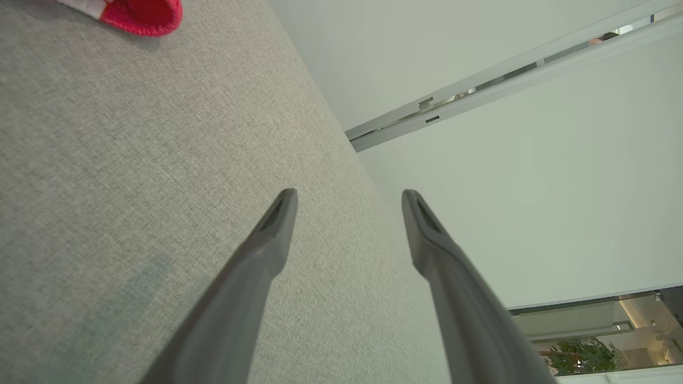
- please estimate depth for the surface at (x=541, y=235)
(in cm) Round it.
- Depth: 84 cm.
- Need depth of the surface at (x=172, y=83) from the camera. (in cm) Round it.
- It's about 17 cm away.
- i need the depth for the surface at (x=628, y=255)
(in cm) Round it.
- That's 83 cm.
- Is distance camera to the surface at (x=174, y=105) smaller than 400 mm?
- Yep.
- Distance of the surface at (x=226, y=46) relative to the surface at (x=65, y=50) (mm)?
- 122 mm
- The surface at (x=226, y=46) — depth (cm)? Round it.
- Estimated at 22 cm.
